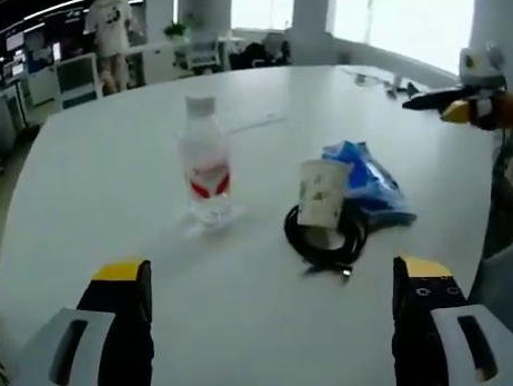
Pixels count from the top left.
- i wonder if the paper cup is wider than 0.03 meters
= Yes
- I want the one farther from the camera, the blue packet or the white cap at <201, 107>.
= blue packet
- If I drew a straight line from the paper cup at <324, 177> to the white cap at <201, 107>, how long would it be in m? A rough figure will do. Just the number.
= 0.17
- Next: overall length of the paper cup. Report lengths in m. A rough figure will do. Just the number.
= 0.08
